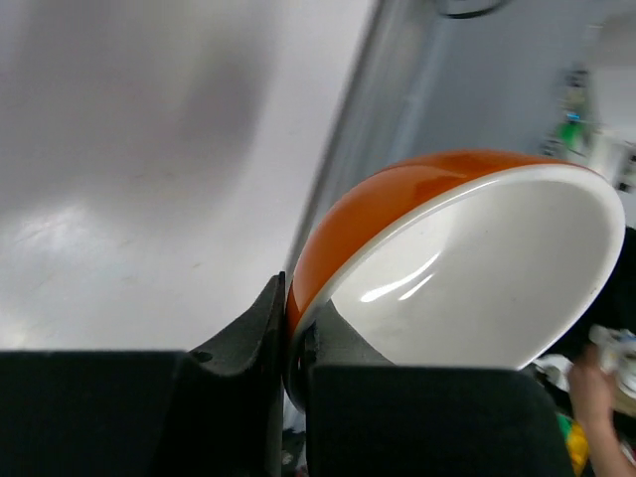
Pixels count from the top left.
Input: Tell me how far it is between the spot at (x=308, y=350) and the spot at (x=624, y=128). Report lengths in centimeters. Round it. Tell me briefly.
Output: Close to 174 cm.
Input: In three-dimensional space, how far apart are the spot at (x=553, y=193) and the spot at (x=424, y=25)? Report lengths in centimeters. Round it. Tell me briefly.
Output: I get 25 cm.
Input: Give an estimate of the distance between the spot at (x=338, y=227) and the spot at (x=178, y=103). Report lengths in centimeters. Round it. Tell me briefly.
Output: That's roughly 13 cm.
